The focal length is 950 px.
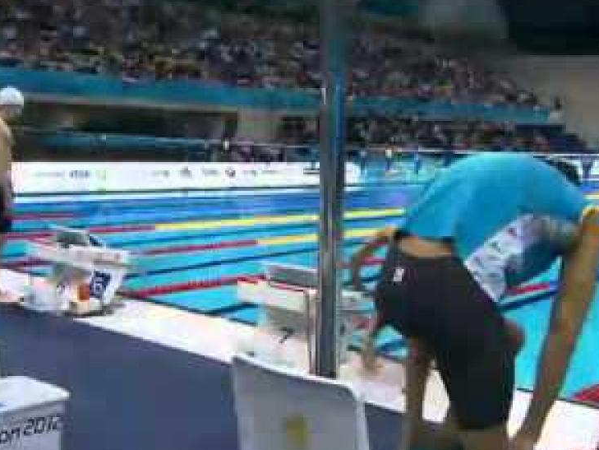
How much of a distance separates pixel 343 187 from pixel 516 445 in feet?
4.91

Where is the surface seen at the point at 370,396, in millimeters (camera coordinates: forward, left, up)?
(3438, -260, -622)

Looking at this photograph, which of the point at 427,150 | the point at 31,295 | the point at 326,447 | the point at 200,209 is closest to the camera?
the point at 326,447

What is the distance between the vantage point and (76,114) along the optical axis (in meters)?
15.3

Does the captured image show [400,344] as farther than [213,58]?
No

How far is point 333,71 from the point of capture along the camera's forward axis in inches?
122

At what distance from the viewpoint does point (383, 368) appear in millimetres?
3657

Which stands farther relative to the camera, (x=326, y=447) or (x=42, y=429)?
(x=42, y=429)

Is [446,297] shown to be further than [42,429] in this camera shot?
No

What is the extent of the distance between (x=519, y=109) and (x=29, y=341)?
15594 mm

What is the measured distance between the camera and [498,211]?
72.1 inches

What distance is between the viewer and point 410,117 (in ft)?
38.3

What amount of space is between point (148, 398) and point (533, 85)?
18.1 meters

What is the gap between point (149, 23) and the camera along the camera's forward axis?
18.3 metres

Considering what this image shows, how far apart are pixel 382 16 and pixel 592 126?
1713 cm

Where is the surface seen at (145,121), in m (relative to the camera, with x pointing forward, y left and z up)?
(15.68, 2.52, 1.70)

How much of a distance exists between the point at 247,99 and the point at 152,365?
1114 centimetres

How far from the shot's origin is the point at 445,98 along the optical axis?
1310 centimetres

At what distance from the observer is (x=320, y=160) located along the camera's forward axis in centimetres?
321

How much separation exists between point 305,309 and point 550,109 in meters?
18.9

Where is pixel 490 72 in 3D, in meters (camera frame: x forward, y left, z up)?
(11.62, -2.33, 1.86)

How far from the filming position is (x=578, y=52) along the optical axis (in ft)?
73.2

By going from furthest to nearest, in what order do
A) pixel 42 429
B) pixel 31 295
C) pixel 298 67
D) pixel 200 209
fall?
1. pixel 298 67
2. pixel 200 209
3. pixel 31 295
4. pixel 42 429
